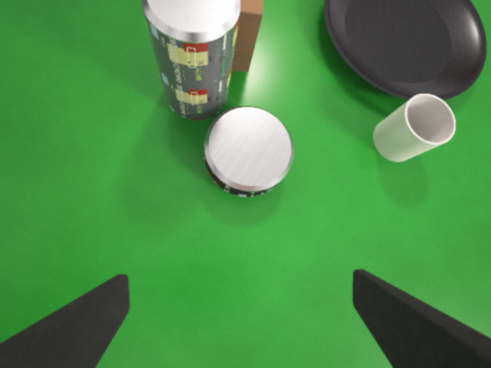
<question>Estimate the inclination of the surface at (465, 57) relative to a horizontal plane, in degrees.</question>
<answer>25</answer>
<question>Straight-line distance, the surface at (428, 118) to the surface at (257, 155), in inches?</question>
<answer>7.6</answer>
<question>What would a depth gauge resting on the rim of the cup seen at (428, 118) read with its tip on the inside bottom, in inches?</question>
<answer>2.1</answer>
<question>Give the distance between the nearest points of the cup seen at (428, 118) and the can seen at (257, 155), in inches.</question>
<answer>4.1</answer>
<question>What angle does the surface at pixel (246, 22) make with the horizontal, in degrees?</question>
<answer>90</answer>
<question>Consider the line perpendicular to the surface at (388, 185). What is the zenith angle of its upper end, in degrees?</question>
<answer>0</answer>
